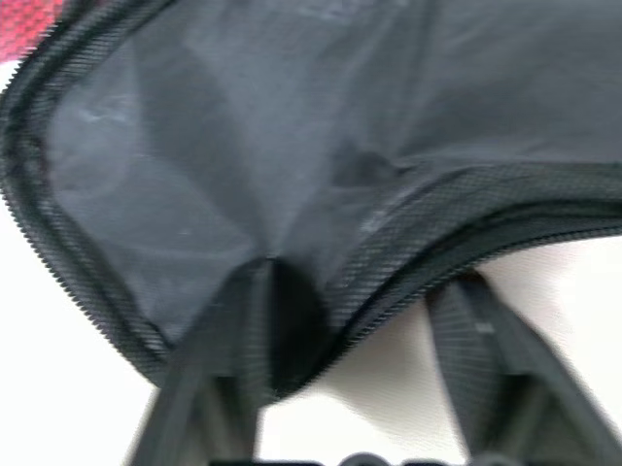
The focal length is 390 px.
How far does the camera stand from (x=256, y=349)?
0.227 ft

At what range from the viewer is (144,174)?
0.348 feet

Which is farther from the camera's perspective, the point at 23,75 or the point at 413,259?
the point at 23,75

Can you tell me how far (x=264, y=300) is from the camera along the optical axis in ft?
0.253

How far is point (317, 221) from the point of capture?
0.094 metres

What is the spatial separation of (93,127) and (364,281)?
0.289ft

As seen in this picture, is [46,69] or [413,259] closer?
[413,259]

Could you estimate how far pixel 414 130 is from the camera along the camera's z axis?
0.094 meters

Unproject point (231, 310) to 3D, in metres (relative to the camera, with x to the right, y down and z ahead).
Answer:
(-0.014, 0.015, 0.073)

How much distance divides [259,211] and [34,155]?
0.067m

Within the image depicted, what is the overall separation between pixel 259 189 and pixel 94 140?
52 millimetres

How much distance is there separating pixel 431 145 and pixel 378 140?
13 millimetres

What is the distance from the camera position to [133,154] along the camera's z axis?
10.7 cm

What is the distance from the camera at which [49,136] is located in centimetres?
10.9

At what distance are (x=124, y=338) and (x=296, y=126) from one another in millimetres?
68

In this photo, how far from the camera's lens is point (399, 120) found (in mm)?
95

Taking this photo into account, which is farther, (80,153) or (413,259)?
(80,153)

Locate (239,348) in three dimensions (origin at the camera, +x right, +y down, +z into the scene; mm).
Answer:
(-11, 19, 65)

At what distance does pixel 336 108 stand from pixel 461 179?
0.122 ft

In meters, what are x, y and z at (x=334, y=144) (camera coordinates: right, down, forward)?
(0.007, -0.022, 0.097)

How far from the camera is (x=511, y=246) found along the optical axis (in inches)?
2.98
